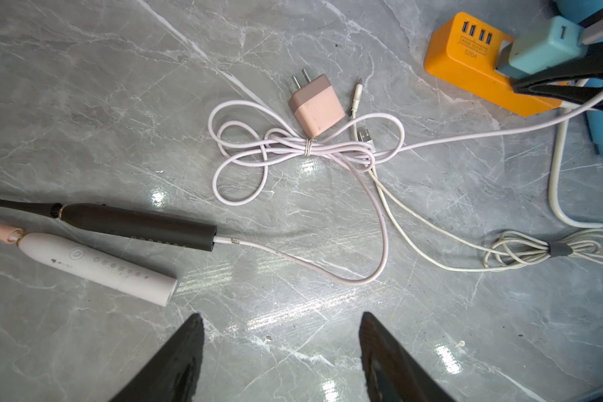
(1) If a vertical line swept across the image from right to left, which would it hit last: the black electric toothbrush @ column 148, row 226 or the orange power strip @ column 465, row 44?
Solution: The black electric toothbrush.
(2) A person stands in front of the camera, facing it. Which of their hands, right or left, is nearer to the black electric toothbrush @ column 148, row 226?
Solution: Right.
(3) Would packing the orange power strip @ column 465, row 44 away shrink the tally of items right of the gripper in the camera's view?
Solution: Yes.
